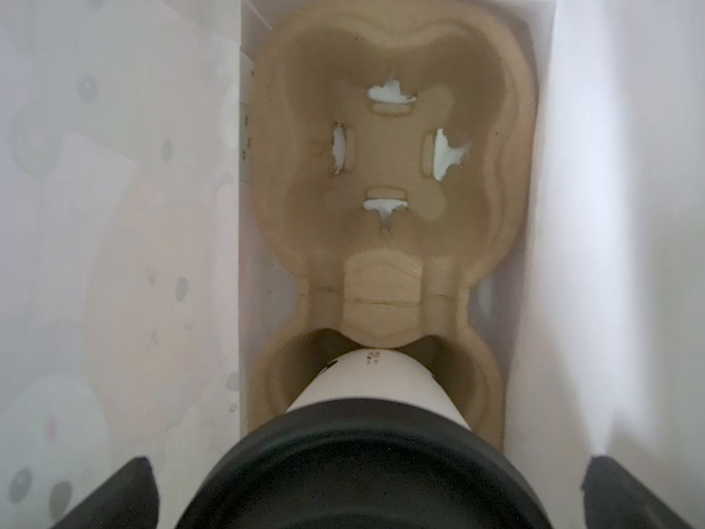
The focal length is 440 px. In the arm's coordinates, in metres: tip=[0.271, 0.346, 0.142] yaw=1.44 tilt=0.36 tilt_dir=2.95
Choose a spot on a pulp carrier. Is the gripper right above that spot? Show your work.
Pulp carrier: pixel (395, 156)
Spot straight below the gripper: (369, 361)
Gap right in the picture ~ 0.010 m
Gap up in the picture ~ 0.071 m
Picture right, in the arm's axes = (cos(yaw), sin(yaw)) = (cos(1.44), sin(1.44)) = (0.130, 0.991)
Picture up, in the arm's axes = (-sin(yaw), cos(yaw)) = (-0.991, 0.130)
Move = gap right * picture right + gap up * picture up = 0.010 * (0.130, 0.991) + 0.071 * (-0.991, 0.130) = (-0.069, 0.019) m
Goal = tip + move = (0.271, 0.346) + (-0.069, 0.019) = (0.202, 0.365) m
Distance to move = sqrt((-0.069)**2 + 0.019**2) = 0.072 m
Lined up (within 0.02 m)? 0.072 >= 0.02, so no
